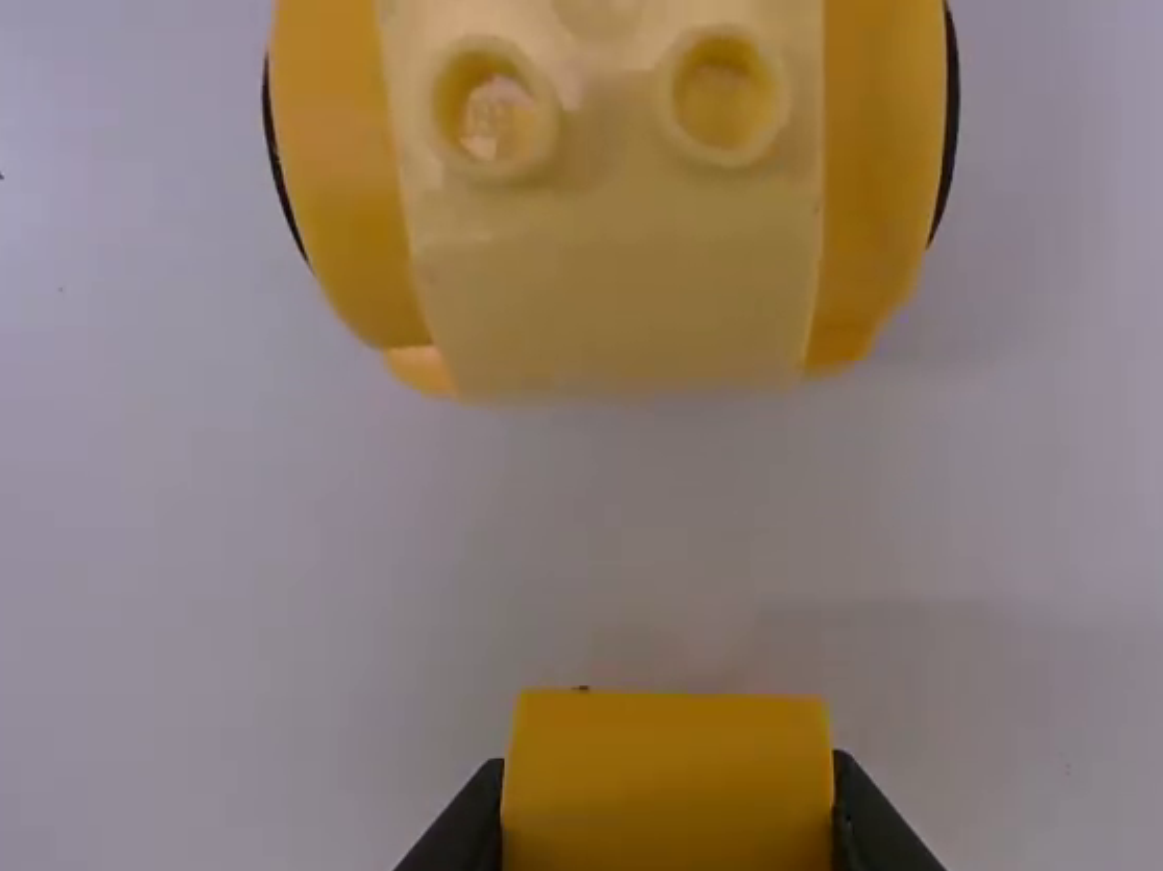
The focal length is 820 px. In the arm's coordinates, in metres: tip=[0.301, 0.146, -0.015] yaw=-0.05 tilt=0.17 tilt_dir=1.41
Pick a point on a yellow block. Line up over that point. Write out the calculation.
Yellow block: pixel (663, 826)
Going straight down, the gripper lands at: (662, 803)
Offset right in the picture ~ 0.000 m
Offset up in the picture ~ 0.007 m, after correcting for the viewing angle (in raw pixels, the point is below the landing spot)
Picture right, in the arm's axes = (cos(yaw), sin(yaw)) = (cos(-0.05), sin(-0.05)) = (0.999, -0.050)
Picture up, in the arm's axes = (-sin(yaw), cos(yaw)) = (0.050, 0.999)
Move = offset right * picture right + offset up * picture up = 0.000 * (0.999, -0.050) + 0.007 * (0.050, 0.999) = (0.000, 0.007) m
New position = tip + move = (0.301, 0.146) + (0.000, 0.007) = (0.301, 0.153) m
Length of the move = sqrt(0.000**2 + 0.007**2) = 0.007 m
Already lined up (within 0.02 m)? 0.007 < 0.02, so yes
